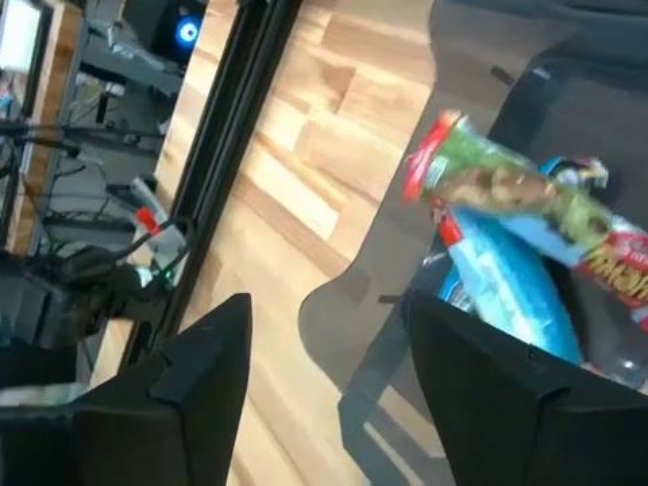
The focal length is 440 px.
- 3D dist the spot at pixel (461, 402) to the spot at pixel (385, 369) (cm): 21.9
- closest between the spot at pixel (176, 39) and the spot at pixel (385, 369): spot at pixel (385, 369)
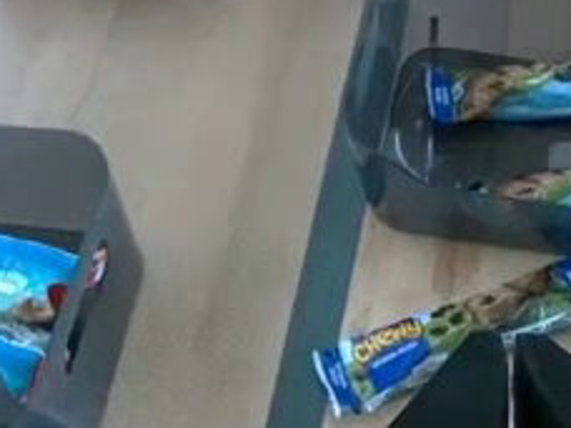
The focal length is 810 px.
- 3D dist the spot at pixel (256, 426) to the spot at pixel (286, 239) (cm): 9.5
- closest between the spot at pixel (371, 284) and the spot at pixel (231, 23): spot at pixel (371, 284)
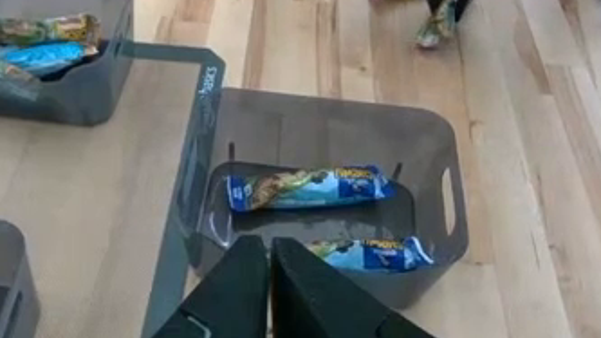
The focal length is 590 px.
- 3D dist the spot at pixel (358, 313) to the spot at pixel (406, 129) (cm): 41.9
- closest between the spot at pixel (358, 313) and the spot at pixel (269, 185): spot at pixel (358, 313)
